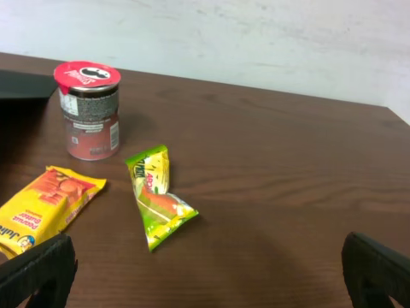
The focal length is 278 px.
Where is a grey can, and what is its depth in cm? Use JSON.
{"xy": [91, 109], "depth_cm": 30.3}
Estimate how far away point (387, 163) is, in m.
0.47
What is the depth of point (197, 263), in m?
0.26
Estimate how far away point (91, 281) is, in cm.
23.3
